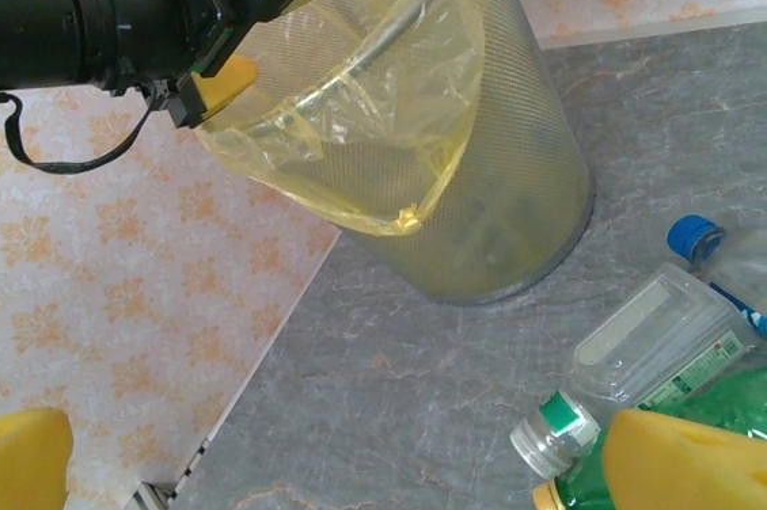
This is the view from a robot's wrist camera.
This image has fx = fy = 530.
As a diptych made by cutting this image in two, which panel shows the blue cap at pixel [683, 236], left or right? Right.
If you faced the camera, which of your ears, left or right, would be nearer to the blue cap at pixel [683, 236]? Left.
